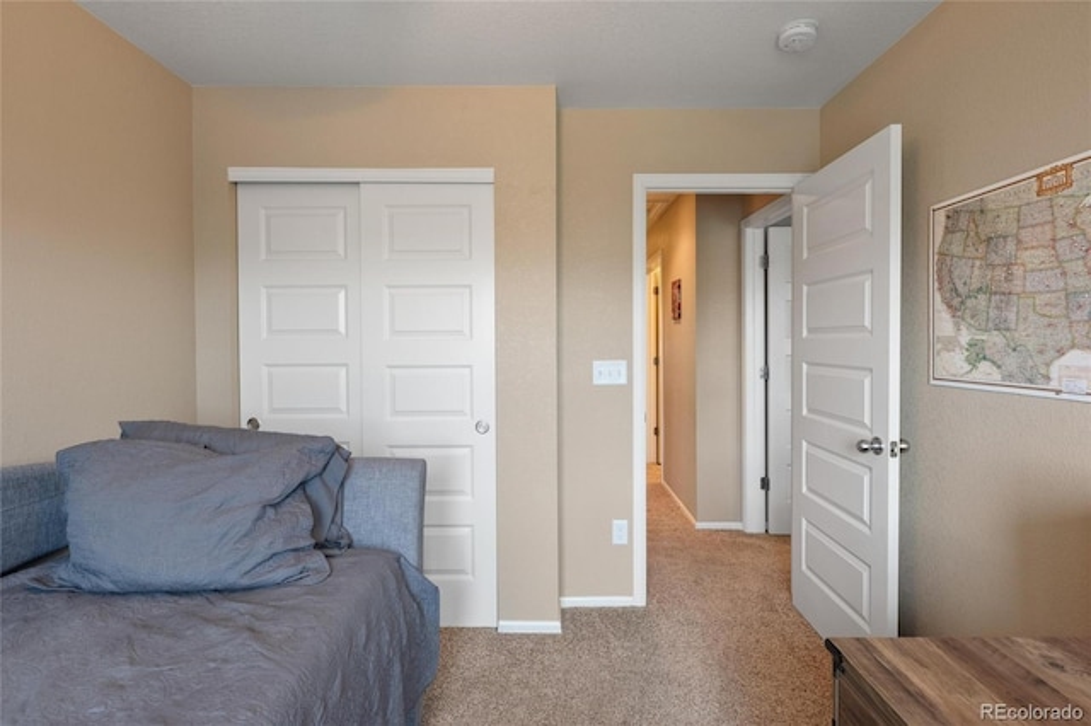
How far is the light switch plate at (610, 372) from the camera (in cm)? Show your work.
Edge pixels: (592, 372), (627, 372)
Real span ≈ 17.9 cm
Span in pixels = 627 - 592 = 35 px
Focal length ≈ 490 px
Depth = focal length · real span / span in pixels = 490 · 17.9 / 35 = 250.6 cm
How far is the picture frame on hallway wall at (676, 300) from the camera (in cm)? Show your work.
Edge pixels: (676, 279), (676, 322)
Real span ≈ 36.0 cm
Span in pixels = 322 - 279 = 43 px
Depth = focal length · real span / span in pixels = 490 · 36.0 / 43 = 410.2 cm
